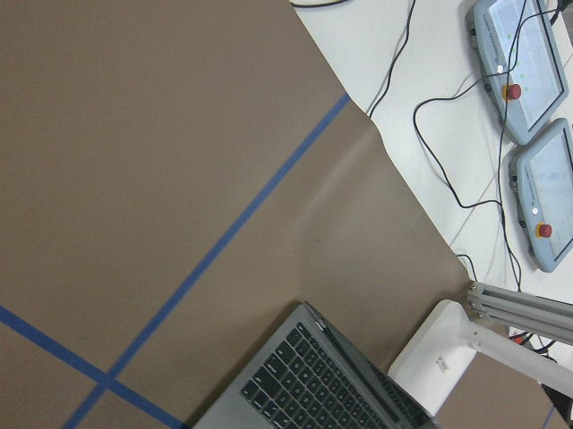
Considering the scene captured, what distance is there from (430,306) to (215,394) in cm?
34.0

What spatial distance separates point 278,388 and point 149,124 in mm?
323

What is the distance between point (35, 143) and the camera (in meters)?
0.336

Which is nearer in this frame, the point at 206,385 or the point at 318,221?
the point at 206,385

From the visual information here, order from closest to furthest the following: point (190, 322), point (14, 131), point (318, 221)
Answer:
point (14, 131)
point (190, 322)
point (318, 221)

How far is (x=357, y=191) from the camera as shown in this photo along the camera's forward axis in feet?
1.701

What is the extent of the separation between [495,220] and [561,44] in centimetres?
43.3

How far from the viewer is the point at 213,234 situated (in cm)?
42.4

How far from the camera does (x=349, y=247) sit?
52.1cm

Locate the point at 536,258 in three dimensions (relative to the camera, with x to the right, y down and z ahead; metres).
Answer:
(0.565, 0.096, 0.935)

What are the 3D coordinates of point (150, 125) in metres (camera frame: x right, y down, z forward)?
(-0.124, -0.083, 0.381)

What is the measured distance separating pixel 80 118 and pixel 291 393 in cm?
37.2

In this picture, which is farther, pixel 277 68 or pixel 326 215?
pixel 326 215

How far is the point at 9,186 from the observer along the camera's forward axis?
0.329 m

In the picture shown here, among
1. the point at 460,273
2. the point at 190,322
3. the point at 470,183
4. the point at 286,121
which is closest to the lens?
the point at 190,322

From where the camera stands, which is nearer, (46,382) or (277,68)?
(46,382)

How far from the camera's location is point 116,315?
0.382 meters

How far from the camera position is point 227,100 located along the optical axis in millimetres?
418

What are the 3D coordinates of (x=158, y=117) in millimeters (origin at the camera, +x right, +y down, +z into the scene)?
(-119, -91, 384)

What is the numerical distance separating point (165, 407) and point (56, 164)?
0.836 ft

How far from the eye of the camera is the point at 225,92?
41.6cm

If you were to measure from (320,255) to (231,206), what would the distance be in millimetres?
131

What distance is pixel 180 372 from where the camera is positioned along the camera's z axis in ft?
1.375
